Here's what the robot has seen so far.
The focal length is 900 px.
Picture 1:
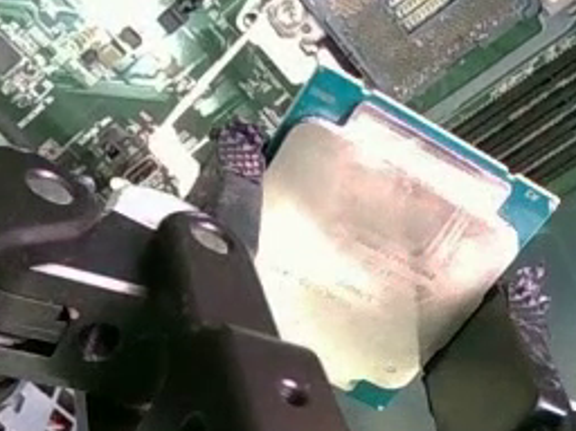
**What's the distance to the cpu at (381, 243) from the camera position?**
144 millimeters

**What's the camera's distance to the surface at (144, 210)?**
124 millimeters

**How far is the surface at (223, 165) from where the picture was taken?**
137 millimeters

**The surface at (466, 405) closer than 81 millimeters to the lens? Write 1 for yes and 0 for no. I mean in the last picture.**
0

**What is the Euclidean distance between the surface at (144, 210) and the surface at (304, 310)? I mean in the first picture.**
36 millimeters

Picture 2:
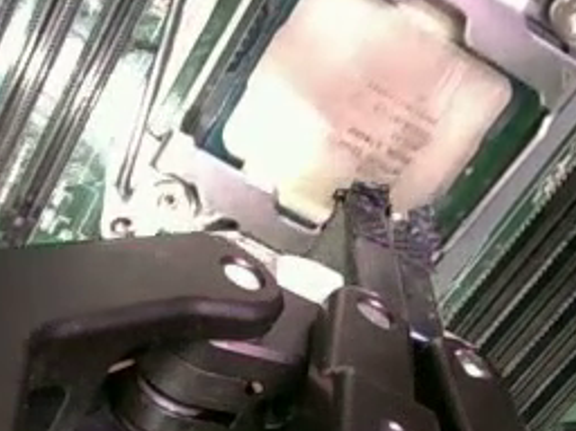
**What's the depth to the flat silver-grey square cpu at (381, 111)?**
167 millimeters

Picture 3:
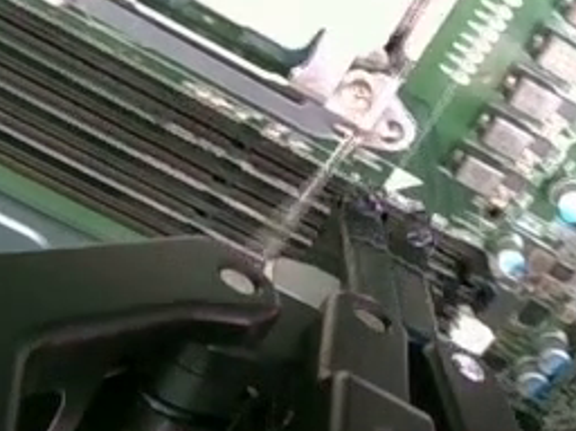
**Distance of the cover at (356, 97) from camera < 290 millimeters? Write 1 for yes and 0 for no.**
1

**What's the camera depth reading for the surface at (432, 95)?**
205 millimeters

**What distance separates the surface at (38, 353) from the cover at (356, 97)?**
129 millimeters

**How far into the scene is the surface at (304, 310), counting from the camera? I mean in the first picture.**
147 millimeters

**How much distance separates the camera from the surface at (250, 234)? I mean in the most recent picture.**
222 millimeters

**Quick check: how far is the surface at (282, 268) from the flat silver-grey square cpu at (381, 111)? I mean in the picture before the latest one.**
45 millimeters

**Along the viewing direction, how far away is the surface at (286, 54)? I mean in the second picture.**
162 millimeters

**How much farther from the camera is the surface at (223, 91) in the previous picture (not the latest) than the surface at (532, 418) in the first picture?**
43 millimeters

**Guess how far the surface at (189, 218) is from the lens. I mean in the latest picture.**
222 millimeters

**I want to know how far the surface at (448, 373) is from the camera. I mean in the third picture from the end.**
149 millimeters

